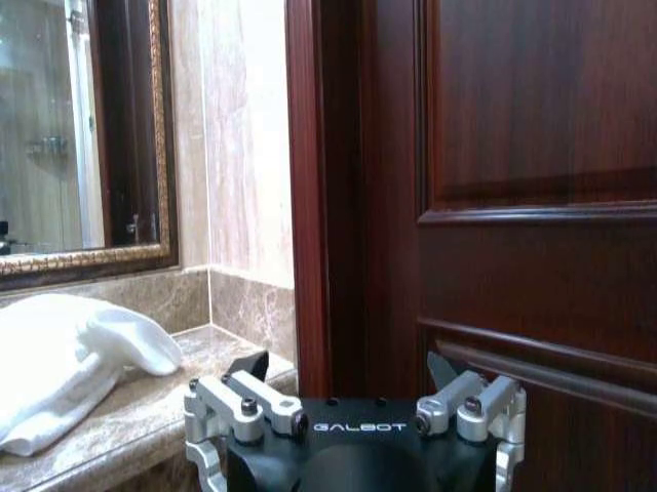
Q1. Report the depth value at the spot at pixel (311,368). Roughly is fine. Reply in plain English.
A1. Relative to the camera, the spot at pixel (311,368) sits at a depth of 62 cm.

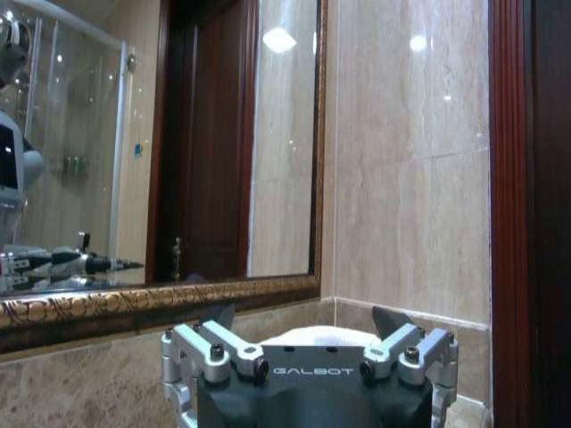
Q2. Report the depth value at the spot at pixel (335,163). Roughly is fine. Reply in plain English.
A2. Relative to the camera, the spot at pixel (335,163) sits at a depth of 87 cm.

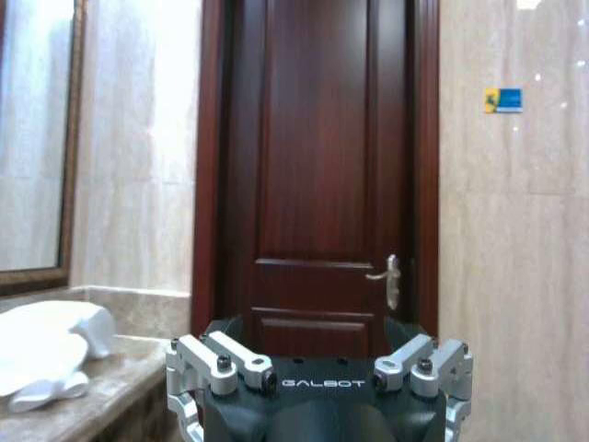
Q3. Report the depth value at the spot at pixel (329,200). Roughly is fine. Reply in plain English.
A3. Relative to the camera, the spot at pixel (329,200) sits at a depth of 111 cm.

